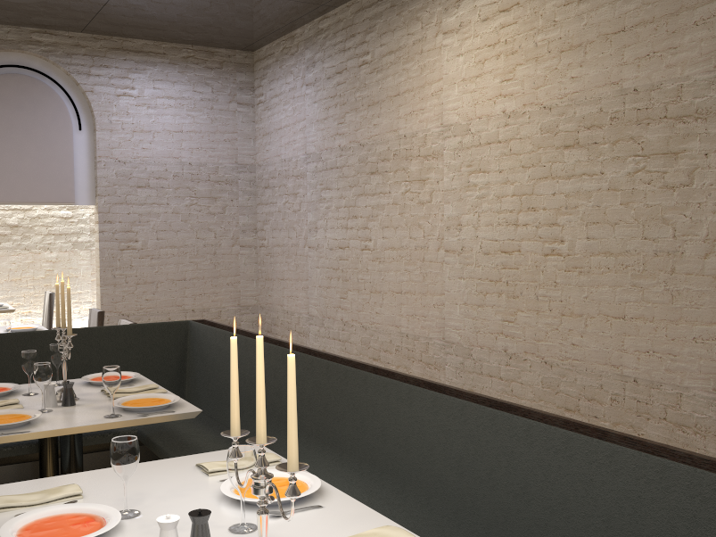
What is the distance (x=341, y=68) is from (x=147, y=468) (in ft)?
19.2

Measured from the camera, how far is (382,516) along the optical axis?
7.60 feet

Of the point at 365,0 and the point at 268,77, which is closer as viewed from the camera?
the point at 365,0

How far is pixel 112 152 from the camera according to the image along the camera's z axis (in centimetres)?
907

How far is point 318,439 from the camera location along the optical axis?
145 inches

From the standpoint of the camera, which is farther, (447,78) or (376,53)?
(376,53)

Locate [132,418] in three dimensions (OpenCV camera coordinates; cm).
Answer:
(-102, 68, 357)

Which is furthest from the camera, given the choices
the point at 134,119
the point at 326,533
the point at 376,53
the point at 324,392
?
the point at 134,119

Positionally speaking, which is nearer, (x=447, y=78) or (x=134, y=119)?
(x=447, y=78)

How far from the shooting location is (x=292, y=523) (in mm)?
2274

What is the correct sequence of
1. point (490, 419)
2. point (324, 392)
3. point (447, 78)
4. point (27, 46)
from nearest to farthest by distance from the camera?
1. point (490, 419)
2. point (324, 392)
3. point (447, 78)
4. point (27, 46)

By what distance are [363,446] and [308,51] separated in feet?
20.1

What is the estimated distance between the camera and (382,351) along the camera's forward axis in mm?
7463

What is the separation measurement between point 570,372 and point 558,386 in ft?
0.52

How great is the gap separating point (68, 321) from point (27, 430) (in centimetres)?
62

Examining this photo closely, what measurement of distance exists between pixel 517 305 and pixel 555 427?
3474 millimetres

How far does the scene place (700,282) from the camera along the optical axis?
14.6ft

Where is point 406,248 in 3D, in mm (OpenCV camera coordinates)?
(429, -179, 7047)

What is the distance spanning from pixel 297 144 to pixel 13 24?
3.28 m

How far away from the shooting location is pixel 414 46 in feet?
22.4

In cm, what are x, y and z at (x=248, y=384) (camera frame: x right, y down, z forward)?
(-62, 65, 444)

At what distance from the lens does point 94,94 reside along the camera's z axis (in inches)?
352

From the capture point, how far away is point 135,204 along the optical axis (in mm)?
9221
